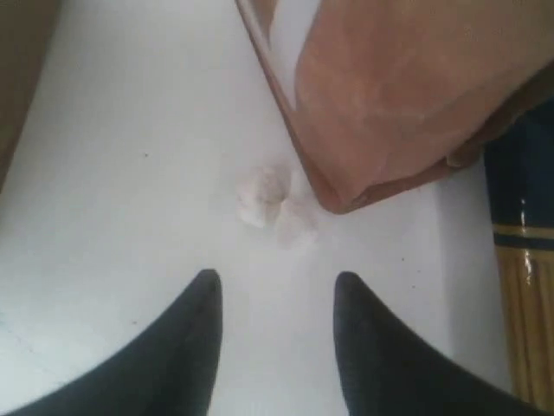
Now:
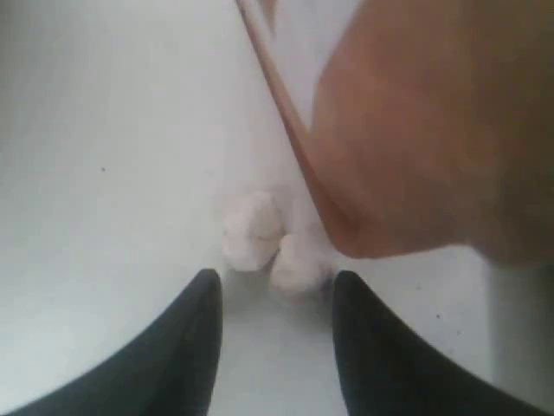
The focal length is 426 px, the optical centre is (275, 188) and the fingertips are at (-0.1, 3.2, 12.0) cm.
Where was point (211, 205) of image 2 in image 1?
[228, 180]
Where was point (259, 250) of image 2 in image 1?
[266, 211]
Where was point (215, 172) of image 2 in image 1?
[230, 153]
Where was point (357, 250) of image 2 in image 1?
[340, 207]
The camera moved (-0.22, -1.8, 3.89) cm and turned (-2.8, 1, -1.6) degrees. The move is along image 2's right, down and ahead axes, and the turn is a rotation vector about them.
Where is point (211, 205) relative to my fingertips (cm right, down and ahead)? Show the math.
Match in image 1: (228, 180)
Lens distortion: small
Corrected for the turn = (228, 180) rotated by (2.8, -1, 1.6) degrees = (221, 158)
Disparity in y = 158 − 205 = -47 px
Pixels from centre = 158 − 188 = -30 px
Depth = (focal length × move down − pixels from centre × move ahead) ÷ disparity = (426 × (-1.8) − (-30) × 3.89) ÷ (-47) = (-766.8 − (-116.7)) ÷ (-47) = -650.1 ÷ (-47) = 13.8 cm
Right of the camera = (x − centre x) × depth ÷ focal length = (211 − 275) × 13.8 ÷ 426 = -2.1 cm
Down from the camera = (y − centre y) × depth ÷ focal length = (205 − 188) × 13.8 ÷ 426 = 0.6 cm
Offset = (right, down, depth) − fingertips = (-2.1, 0.6, 13.8) − (-0.1, 3.2, 12.0) = (-2.0, -2.6, 1.8) cm
Would closing now pinch that exact spot? no
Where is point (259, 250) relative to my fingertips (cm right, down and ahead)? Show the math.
Match in image 1: (266, 211)
Lens distortion: small
Corrected for the turn = (266, 211) rotated by (2.8, -1, 1.6) degrees = (258, 190)
Disparity in y = 190 − 250 = -60 px
Pixels from centre = 190 − 188 = 2 px
Depth = (focal length × move down − pixels from centre × move ahead) ÷ disparity = (426 × (-1.8) − 2 × 3.89) ÷ (-60) = (-766.8 − 7.78) ÷ (-60) = -774.58 ÷ (-60) = 12.9 cm
Right of the camera = (x − centre x) × depth ÷ focal length = (259 − 275) × 12.9 ÷ 426 = -0.5 cm
Down from the camera = (y − centre y) × depth ÷ focal length = (250 − 188) × 12.9 ÷ 426 = 1.9 cm
Offset = (right, down, depth) − fingertips = (-0.5, 1.9, 12.9) − (-0.1, 3.2, 12.0) = (-0.4, -1.3, 0.9) cm
Would closing now pinch that exact spot? maybe
